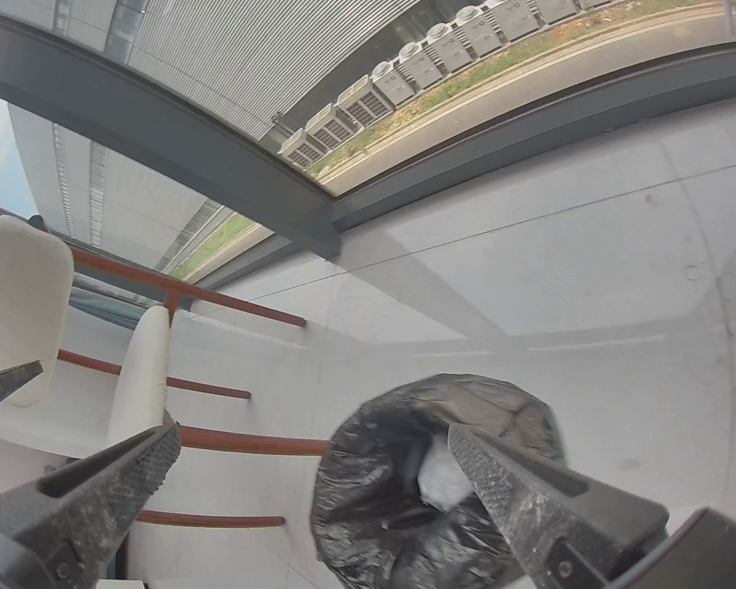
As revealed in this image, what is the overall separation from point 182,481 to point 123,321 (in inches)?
61.08

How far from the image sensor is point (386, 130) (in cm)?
59.0

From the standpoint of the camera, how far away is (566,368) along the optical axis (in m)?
0.381

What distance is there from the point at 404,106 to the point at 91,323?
8.965 feet

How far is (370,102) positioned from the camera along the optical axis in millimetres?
527

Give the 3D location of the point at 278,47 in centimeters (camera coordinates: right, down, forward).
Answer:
(-14.8, -46.6, 40.9)

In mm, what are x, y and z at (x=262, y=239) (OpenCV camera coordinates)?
(-416, -222, 1071)

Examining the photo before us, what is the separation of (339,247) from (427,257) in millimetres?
295

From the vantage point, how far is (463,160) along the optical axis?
55.9 centimetres

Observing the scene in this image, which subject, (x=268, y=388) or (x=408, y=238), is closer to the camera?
(x=408, y=238)

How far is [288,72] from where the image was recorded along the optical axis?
461 mm

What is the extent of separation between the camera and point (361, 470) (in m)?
0.306

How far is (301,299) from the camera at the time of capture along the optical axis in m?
0.867

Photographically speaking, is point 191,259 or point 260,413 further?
point 191,259

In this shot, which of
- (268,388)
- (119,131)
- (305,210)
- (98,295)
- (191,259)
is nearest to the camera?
(119,131)

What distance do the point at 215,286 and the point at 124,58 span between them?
1.176 m

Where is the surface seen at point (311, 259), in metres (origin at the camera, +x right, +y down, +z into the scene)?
(-0.180, -0.114, 0.898)

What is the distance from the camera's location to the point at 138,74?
390 millimetres

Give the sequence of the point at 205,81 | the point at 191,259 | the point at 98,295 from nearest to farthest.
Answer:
the point at 205,81
the point at 191,259
the point at 98,295

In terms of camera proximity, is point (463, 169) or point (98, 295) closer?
point (463, 169)

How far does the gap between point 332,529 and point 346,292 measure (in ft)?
1.802

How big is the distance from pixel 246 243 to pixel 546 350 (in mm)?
1105

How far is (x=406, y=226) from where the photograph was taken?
0.681m
